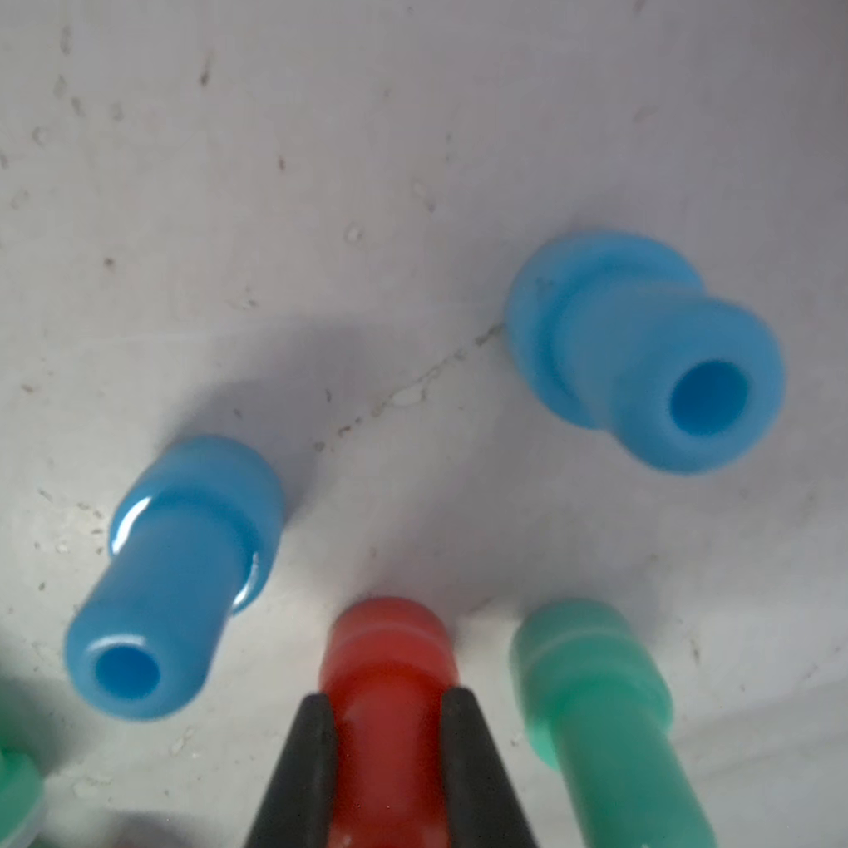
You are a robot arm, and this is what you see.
To shift a zoomed-in viewing window from the blue stamp at (182,574) over to the red stamp at (386,651), would the window move right or left?
A) left
B) right
B)

In pixel coordinates, is x of the green stamp at (603,737) minus x of the red stamp at (386,651) positive or negative?
A) negative
B) positive
B)

If a robot told to pick up whichever of the green stamp at (603,737) or the blue stamp at (182,574) is on the left grabbed the wrong one, which did it grab?
A) the blue stamp
B) the green stamp
B)

Reading the picture downward from its upper edge, which comes last, the green stamp at (603,737) or the blue stamp at (182,574)?
A) the green stamp
B) the blue stamp
A)

